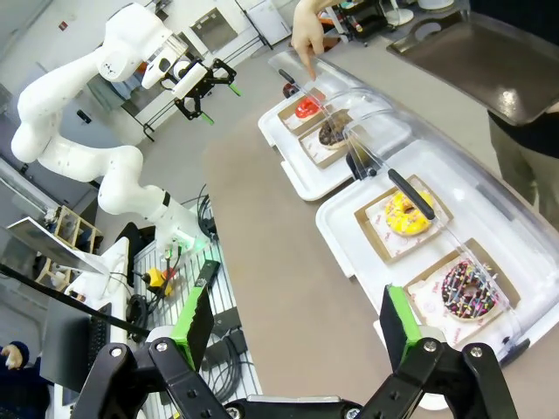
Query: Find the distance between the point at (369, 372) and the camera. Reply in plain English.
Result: The point at (369, 372) has a depth from the camera of 17.8 in.
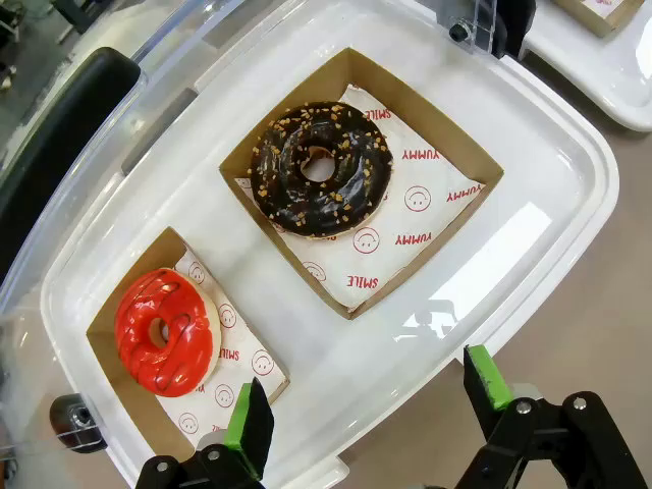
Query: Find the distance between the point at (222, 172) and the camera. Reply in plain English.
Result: The point at (222, 172) has a depth from the camera of 10.2 in.
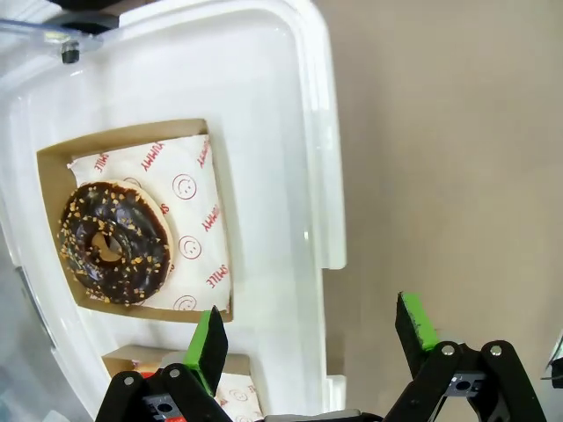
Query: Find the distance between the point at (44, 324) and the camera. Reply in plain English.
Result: The point at (44, 324) has a depth from the camera of 10.0 in.
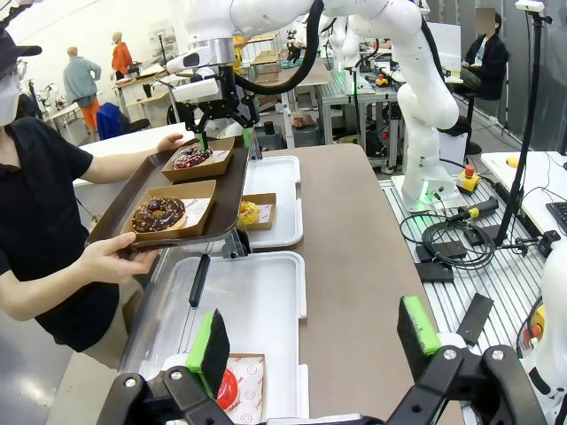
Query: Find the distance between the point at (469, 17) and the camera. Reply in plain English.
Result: The point at (469, 17) has a depth from the camera of 125.5 in.
